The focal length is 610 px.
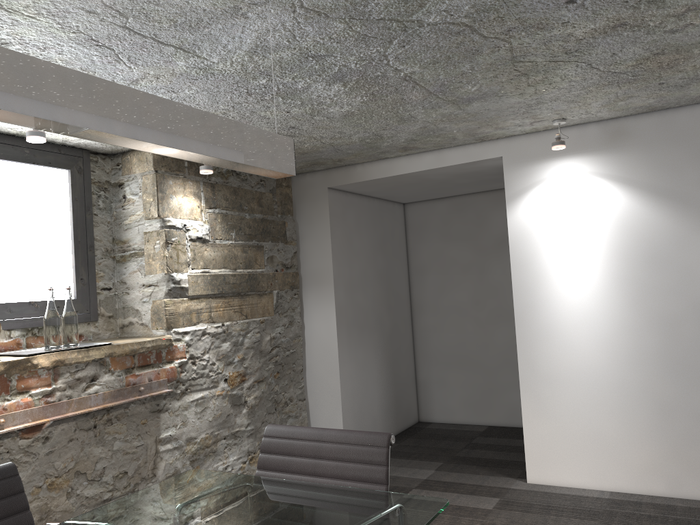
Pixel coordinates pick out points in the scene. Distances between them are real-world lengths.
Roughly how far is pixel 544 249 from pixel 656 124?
3.03 ft

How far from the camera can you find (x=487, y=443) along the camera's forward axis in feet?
15.3

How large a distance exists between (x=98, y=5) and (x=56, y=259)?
6.02 ft

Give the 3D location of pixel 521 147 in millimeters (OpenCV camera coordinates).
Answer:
(1065, -714, 3756)

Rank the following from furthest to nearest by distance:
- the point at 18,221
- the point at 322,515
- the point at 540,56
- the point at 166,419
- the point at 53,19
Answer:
1. the point at 166,419
2. the point at 18,221
3. the point at 540,56
4. the point at 53,19
5. the point at 322,515

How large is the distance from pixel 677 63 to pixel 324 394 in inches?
120

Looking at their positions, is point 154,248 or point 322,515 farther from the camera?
point 154,248

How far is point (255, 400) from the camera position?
3.93m

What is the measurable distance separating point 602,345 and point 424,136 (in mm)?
1610

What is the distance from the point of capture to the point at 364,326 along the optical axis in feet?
15.7

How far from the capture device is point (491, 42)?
224 centimetres

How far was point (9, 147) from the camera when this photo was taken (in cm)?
302

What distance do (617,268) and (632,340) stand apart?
1.36ft

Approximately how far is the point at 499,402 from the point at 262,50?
3.94 meters

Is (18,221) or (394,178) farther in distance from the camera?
(394,178)

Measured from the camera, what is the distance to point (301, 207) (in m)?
4.55

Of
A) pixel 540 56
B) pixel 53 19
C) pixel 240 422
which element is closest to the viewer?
pixel 53 19

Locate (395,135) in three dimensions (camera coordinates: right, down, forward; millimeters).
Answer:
(268, -747, 3573)

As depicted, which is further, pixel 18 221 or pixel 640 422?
pixel 640 422

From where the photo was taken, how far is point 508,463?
415 centimetres

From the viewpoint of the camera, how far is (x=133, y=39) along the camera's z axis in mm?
2016

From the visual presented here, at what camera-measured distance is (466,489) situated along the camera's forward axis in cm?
370

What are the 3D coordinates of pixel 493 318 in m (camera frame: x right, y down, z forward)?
(1.23, 0.48, 5.22)
